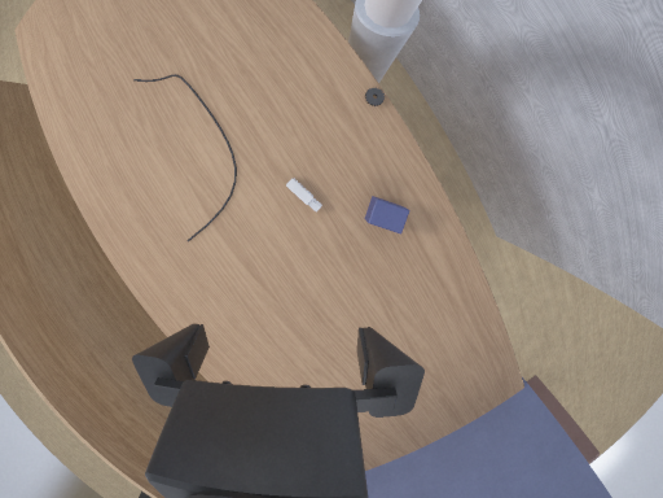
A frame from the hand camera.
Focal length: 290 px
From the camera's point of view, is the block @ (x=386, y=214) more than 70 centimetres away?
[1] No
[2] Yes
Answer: 1
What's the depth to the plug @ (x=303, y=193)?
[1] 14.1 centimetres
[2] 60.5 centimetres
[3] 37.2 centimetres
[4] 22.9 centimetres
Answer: 3
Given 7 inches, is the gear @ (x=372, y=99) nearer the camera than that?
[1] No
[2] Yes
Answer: 1
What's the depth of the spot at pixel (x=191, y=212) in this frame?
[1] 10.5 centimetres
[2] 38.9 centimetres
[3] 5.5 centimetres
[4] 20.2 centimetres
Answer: 2
